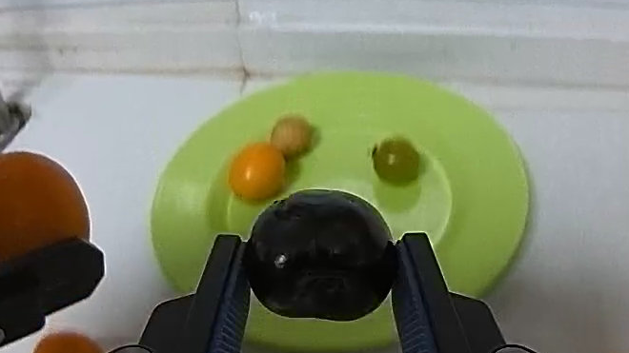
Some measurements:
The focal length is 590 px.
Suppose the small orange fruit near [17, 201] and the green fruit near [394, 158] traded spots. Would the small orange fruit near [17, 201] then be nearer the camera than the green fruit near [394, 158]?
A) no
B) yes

A

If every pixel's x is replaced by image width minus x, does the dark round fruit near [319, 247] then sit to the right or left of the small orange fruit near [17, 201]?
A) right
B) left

B

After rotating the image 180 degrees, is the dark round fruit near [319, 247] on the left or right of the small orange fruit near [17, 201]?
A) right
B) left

B

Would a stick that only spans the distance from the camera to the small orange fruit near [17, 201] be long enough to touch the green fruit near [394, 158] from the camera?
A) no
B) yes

A

